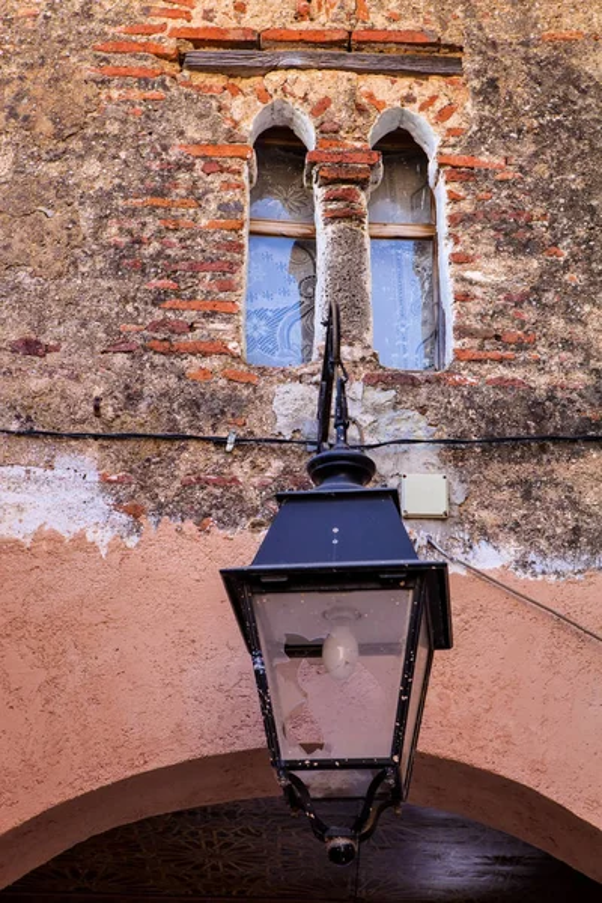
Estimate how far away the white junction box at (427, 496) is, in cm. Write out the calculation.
Edges: (400, 496), (448, 496)
Actual span: about 15.0 cm
Apparent span = 448 - 400 = 48 px
Focal length: about 1280 px
Depth = focal length * actual span / apparent span = 1280 * 15.0 / 48 = 400.0 cm
